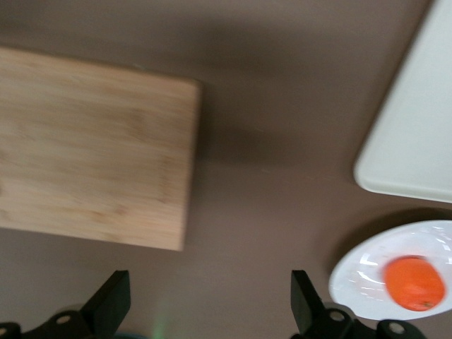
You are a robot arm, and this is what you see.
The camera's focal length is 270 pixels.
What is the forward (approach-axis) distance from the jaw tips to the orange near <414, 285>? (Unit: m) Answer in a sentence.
The gripper's remaining advance to be level with the orange near <414, 285> is 0.190 metres.

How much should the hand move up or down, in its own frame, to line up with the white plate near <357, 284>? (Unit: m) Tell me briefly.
It's 0.135 metres down in the gripper's frame.

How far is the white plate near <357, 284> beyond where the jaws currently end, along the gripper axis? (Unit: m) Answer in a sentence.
Moving straight along its axis, the tool tip reaches the level of the white plate near <357, 284> after 0.250 metres.

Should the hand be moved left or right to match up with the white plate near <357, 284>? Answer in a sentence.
The lateral correction needed for the white plate near <357, 284> is to the right.

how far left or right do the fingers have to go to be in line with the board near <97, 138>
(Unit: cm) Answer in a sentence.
Compared with the fingertips, the board near <97, 138> sits off to the side by 12.9 centimetres to the left.

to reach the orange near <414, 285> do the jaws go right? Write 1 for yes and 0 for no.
1

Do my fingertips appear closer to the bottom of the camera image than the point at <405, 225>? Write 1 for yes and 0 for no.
1.

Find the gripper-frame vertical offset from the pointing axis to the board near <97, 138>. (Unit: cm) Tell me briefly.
Move 8.8 centimetres up.

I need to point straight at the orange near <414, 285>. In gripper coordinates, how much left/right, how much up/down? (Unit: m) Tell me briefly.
Move 0.259 metres to the right and 0.106 metres down.

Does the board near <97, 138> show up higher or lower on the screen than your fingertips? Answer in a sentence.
The board near <97, 138> is higher in the image.

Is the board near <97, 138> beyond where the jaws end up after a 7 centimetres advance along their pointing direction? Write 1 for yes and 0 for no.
1

